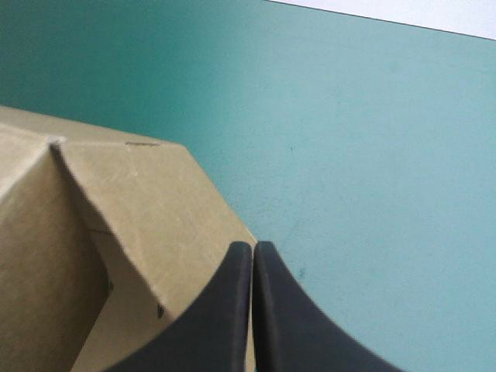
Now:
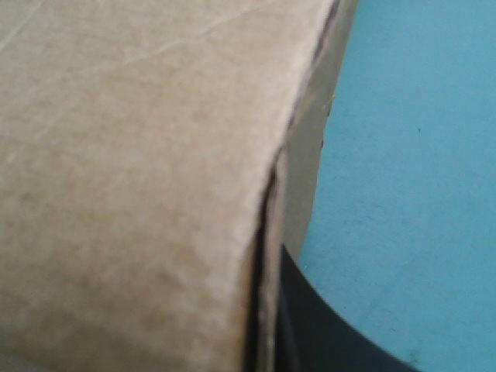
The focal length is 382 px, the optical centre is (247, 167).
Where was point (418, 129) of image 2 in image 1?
[291, 148]
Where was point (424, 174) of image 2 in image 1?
[297, 174]
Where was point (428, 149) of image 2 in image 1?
[298, 159]
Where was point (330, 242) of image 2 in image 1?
[253, 224]
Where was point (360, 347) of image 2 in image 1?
on the gripper
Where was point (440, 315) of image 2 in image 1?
[312, 248]
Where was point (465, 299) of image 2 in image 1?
[323, 237]
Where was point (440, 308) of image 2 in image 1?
[312, 245]
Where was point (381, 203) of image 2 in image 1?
[276, 196]
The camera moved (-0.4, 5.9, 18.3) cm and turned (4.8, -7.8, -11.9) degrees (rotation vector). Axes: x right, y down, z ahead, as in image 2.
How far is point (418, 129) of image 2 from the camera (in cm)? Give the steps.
In image 1: (291, 148)
Lens distortion: small
Corrected for the turn = (291, 148) rotated by (-4.8, 7.8, 11.9) degrees = (344, 195)
Parallax in x = 344 - 418 = -74 px
Pixels from centre = 344 - 247 = 97 px
Depth = (focal length * move right - pixels from centre * move ahead) / parallax = (382 * (-0.4) - 97 * 18.3) / (-74) = (-152.8 - 1775.1) / (-74) = -1927.9 / (-74) = 26.1 cm
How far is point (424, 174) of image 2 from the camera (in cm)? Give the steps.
In image 1: (297, 174)
Lens distortion: small
Corrected for the turn = (297, 174) rotated by (-4.8, 7.8, 11.9) degrees = (345, 223)
Parallax in x = 345 - 424 = -79 px
Pixels from centre = 345 - 247 = 98 px
Depth = (focal length * move right - pixels from centre * move ahead) / parallax = (382 * (-0.4) - 98 * 18.3) / (-79) = (-152.8 - 1793.4) / (-79) = -1946.2 / (-79) = 24.6 cm
